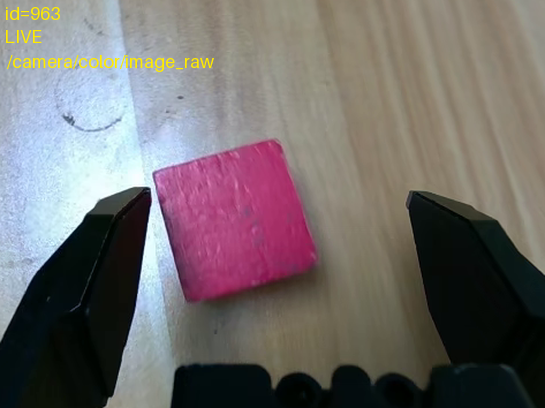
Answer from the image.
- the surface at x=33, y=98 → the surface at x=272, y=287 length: 0.122 m.
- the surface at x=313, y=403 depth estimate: 0.063 m.
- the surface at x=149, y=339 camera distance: 0.166 m.
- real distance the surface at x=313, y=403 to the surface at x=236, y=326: 0.110 m.
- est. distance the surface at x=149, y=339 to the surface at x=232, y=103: 0.097 m.
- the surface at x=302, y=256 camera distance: 0.140 m.
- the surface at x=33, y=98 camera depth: 0.175 m.
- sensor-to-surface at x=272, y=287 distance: 0.174 m.
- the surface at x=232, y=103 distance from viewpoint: 0.183 m.
